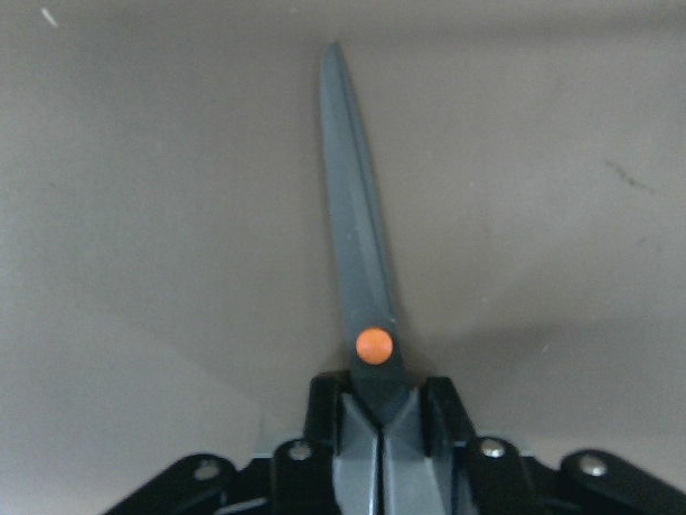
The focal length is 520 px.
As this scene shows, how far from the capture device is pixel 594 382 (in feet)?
0.513

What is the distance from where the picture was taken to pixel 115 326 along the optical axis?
0.493ft

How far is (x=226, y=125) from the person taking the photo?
0.143 metres

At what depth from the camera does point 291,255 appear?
0.148 m

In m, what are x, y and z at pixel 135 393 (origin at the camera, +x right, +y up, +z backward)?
(-0.062, -0.040, -0.153)

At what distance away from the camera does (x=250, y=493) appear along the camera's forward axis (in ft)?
0.356

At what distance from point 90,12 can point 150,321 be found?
0.281 feet

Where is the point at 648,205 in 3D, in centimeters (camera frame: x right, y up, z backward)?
(8.8, 1.5, -14.9)

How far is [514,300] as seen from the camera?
0.152 meters

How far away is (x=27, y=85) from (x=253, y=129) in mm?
62

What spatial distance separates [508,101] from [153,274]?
0.364 ft

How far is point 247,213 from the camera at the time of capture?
5.76 inches

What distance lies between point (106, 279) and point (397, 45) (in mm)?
105

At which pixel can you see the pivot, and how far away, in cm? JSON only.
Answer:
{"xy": [377, 424], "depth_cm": 14.3}

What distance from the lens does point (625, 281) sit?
152 mm
